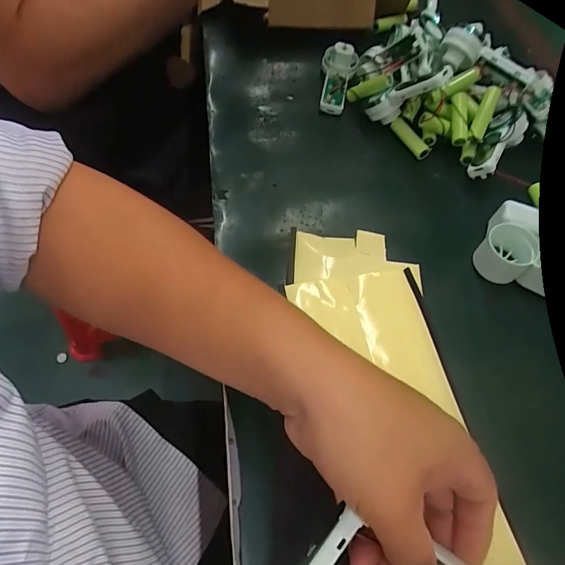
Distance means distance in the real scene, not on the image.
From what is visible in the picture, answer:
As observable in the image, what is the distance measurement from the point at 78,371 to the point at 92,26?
890mm

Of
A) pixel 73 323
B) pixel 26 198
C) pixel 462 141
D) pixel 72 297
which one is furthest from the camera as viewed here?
pixel 73 323

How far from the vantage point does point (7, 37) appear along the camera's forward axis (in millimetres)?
345

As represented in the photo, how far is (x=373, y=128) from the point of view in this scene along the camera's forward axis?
439 mm

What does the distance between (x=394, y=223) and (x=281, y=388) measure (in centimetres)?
21.7

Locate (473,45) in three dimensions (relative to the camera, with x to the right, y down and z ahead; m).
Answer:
(0.183, -0.228, 0.402)

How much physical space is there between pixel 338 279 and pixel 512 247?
0.158 metres

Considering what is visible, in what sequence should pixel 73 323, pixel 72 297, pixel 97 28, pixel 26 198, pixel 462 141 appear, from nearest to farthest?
pixel 26 198
pixel 72 297
pixel 97 28
pixel 462 141
pixel 73 323

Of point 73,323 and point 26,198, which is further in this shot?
point 73,323

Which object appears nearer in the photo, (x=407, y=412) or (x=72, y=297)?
(x=407, y=412)

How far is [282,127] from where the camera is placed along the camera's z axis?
42.2 centimetres

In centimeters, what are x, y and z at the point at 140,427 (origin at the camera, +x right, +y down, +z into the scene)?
(-13.4, 13.6, 39.5)

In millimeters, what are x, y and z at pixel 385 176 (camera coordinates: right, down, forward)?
(100, -103, 409)

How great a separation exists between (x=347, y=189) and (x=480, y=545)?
0.291 metres

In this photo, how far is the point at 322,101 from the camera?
0.437m

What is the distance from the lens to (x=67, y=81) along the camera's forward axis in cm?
39.2

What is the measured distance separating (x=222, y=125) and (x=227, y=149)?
0.030m

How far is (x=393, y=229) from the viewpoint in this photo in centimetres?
36.6

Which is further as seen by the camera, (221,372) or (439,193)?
(439,193)

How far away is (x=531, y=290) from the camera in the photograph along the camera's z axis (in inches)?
13.70

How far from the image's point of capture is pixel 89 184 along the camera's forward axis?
0.257 metres

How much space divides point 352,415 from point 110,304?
0.490 feet

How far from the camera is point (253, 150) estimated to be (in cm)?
41.7
